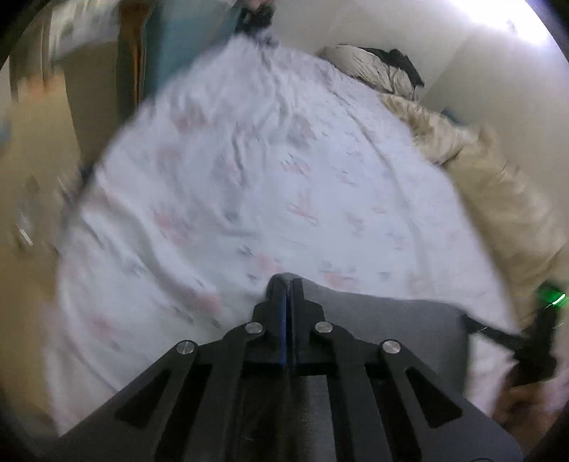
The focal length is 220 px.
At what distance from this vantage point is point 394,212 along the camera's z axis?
1.204ft

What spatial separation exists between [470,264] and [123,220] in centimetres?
65.4

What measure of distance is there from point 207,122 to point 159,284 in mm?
246

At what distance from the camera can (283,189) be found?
282mm

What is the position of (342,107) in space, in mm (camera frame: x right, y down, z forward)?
(174, -370, 577)

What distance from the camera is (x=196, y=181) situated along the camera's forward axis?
0.23 metres

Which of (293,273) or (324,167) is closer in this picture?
(293,273)

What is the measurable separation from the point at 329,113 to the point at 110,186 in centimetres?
50.0

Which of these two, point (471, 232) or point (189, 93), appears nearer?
point (189, 93)

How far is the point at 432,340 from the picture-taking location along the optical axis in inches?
6.91

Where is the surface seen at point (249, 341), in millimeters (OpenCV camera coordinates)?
(-13, 39, 68)

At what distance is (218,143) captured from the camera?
0.913 ft

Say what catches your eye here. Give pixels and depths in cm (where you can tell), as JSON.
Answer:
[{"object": "white floral bedsheet", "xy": [267, 178], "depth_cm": 28.2}, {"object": "folded grey twill pants", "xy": [391, 320]}]

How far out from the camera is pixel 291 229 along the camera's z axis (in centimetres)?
25.3

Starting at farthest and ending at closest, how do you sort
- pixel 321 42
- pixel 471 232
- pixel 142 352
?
1. pixel 321 42
2. pixel 471 232
3. pixel 142 352

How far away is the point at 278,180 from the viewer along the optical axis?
289 millimetres

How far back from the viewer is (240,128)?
1.027 feet

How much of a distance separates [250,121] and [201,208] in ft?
0.64
